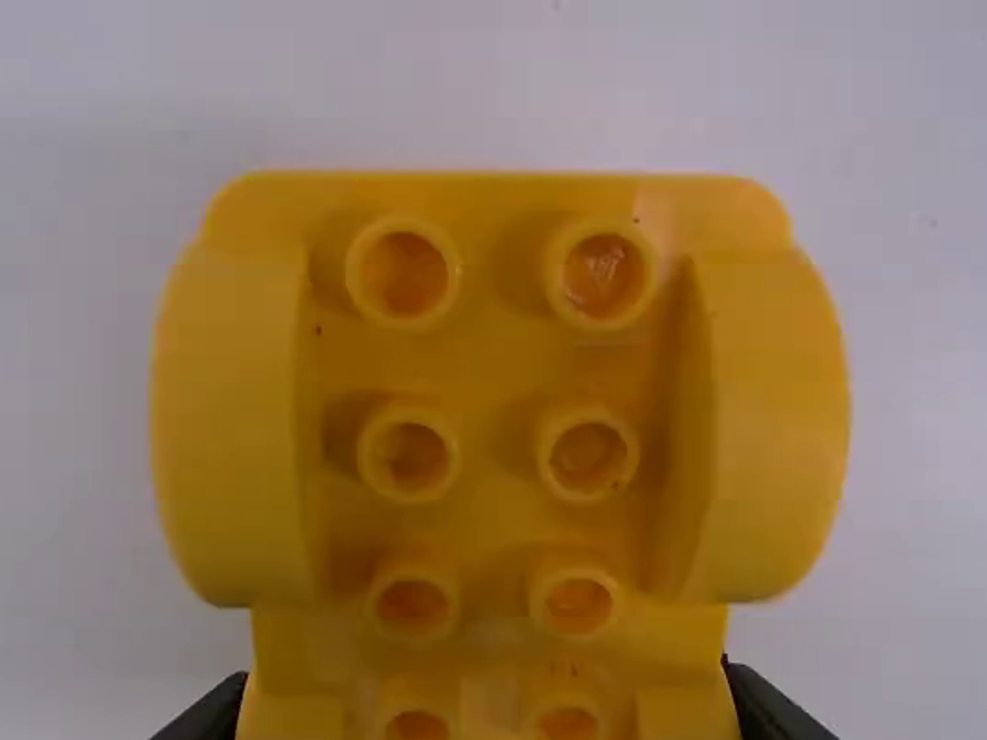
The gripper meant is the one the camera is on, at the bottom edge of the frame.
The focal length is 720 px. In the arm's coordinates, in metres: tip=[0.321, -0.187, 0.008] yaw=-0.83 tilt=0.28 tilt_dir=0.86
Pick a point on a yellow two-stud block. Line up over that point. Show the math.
Yellow two-stud block: at (493, 426)
Going straight down, the gripper lands at: (490, 707)
Error right in the image: about 0.001 m
Error up in the image: about 0.040 m
Image right, in the arm's axes = (cos(yaw), sin(yaw)) = (cos(-0.83), sin(-0.83)) = (0.675, -0.738)
Image up, in the arm's axes = (-sin(yaw), cos(yaw)) = (0.738, 0.675)
Move = error right * image right + error up * image up = 0.001 * (0.675, -0.738) + 0.040 * (0.738, 0.675) = (0.030, 0.026) m
Goal = tip + move = (0.321, -0.187) + (0.030, 0.026) = (0.351, -0.161) m
Distance to move = sqrt(0.030^2 + 0.026^2) = 0.040 m
Lined up already (within 0.02 m)? 0.040 >= 0.02, so no
